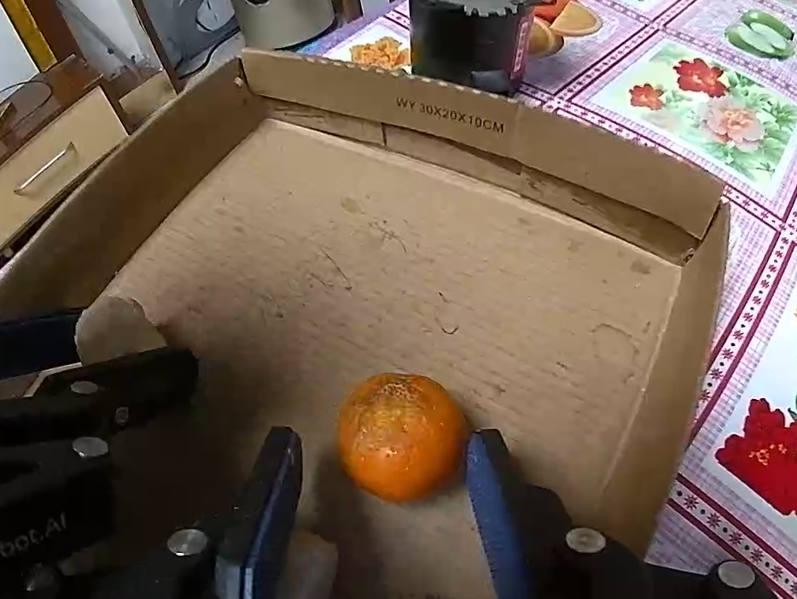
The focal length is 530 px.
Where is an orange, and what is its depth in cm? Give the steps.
Position in the image: (402, 430)
Endpoints: (402, 374), (402, 502)
Size in the image = 502 − 374 = 128 px
Actual size ≈ 3.1 cm
Depth = focal length × actual size / size in the image = 530 × 3.1 / 128 = 12.8 cm
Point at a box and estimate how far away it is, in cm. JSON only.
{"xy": [317, 226], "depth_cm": 19.3}
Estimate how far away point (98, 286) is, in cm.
19.3
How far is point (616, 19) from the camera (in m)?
0.267
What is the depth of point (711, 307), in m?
0.119
